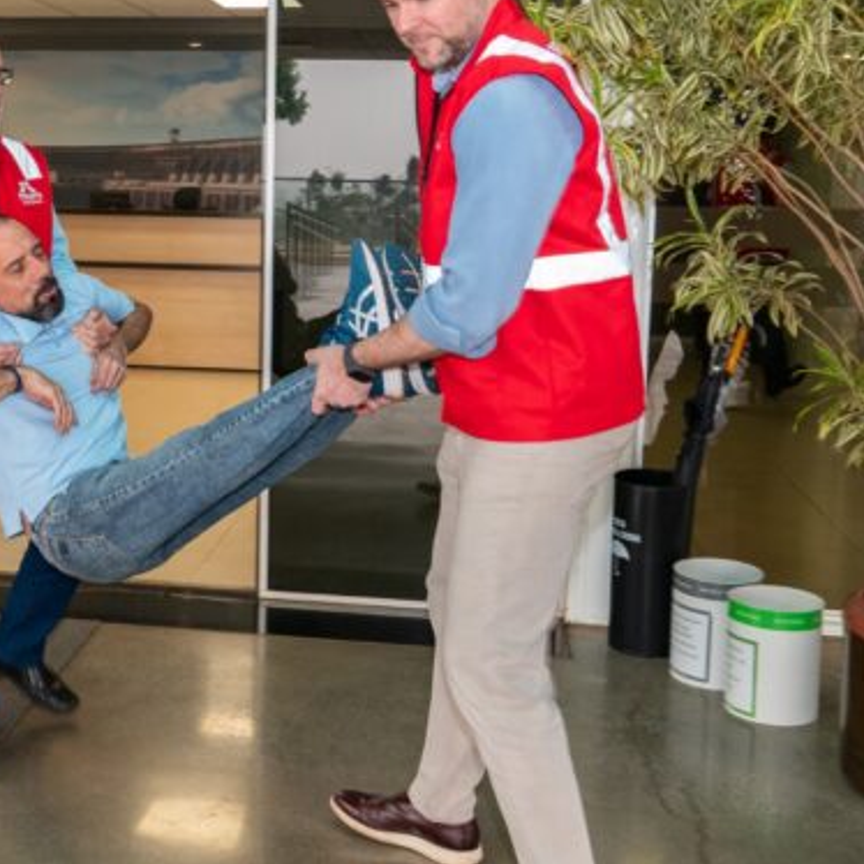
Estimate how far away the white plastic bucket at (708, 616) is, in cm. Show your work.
Edges: (726, 558), (680, 683)
True size ≈ 36.5 cm
Size in the image = √((726 - 680)² + (683 - 558)²) = 133 px
Focal length ≈ 1310 px
Distance from the camera = focal length × true size / size in the image = 1310 × 36.5 / 133 = 359.5 cm
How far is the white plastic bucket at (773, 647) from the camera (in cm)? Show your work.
Edges: (773, 584), (773, 727)
True size ≈ 36.7 cm
Size in the image = 727 - 584 = 143 px
Distance from the camera = focal length × true size / size in the image = 1310 × 36.7 / 143 = 336.2 cm
